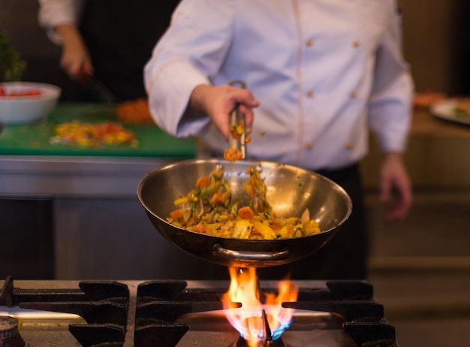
Measured end to end, the wok handle at (249, 254) is approximately 11 cm.
Comparing the knife with the wok, the nearer to the camera is the wok.
To grasp the knife, the gripper must open about 4 cm.
The depth of the wok handle at (249, 254) is 136 cm.
